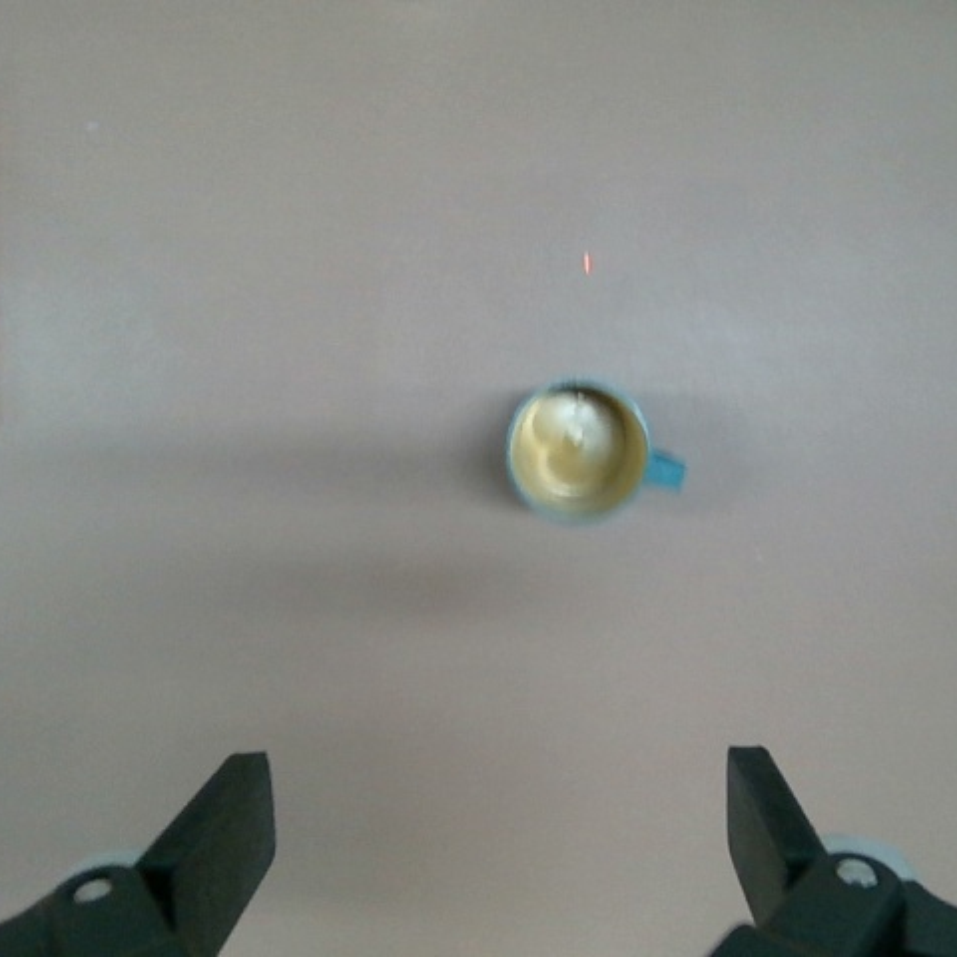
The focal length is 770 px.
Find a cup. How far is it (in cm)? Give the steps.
Pixel: (579, 449)
Endpoints: (508, 475), (645, 424)
Span in the image = sqrt((645 - 508)^2 + (475 - 424)^2) = 146 px
True span: about 9.8 cm
Depth = focal length * true span / span in the image = 770 * 9.8 / 146 = 51.7 cm
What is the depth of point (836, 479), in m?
0.532
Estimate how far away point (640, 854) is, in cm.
56.1
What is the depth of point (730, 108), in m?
0.506
